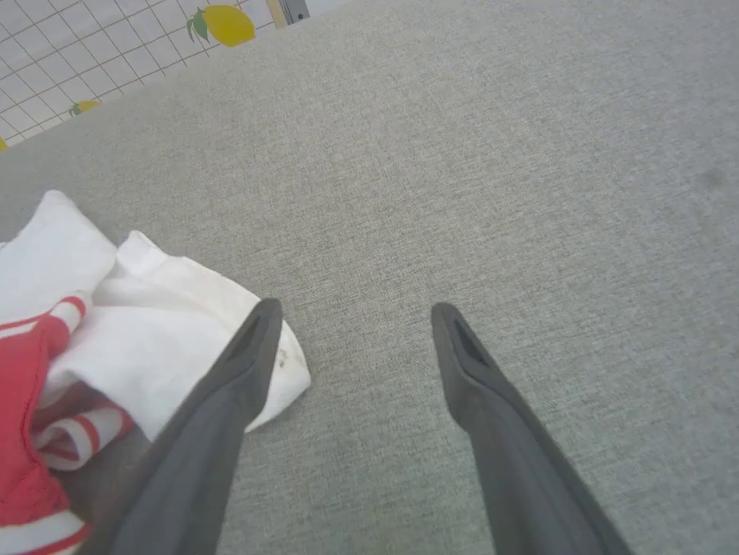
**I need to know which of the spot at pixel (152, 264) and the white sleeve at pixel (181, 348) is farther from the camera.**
The spot at pixel (152, 264)

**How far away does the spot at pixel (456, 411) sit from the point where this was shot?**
0.089 meters

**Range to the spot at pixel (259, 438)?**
0.132 meters

